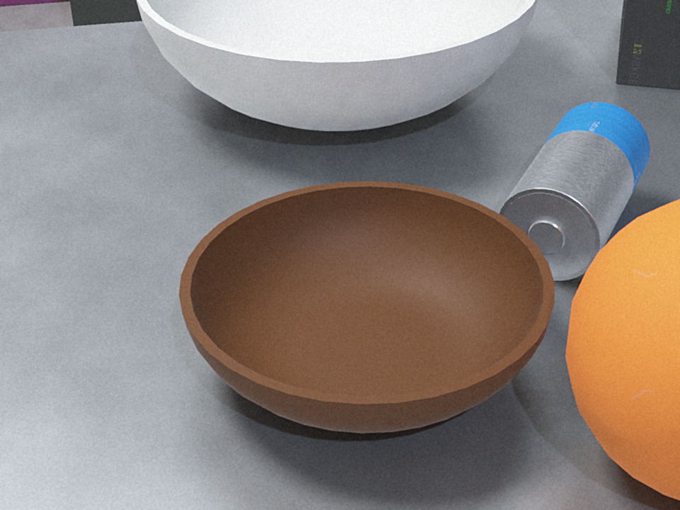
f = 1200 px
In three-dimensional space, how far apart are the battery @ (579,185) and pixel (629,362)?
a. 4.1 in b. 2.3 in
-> a.
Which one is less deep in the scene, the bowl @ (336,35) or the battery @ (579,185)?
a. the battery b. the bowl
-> a.
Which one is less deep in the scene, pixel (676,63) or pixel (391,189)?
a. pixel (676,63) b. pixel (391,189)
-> b.
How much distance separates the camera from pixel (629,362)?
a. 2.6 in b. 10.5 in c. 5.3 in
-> b.
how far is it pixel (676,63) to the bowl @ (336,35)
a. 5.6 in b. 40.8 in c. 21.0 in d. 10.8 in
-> a.
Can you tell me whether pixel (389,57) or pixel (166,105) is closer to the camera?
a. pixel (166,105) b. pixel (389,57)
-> b.
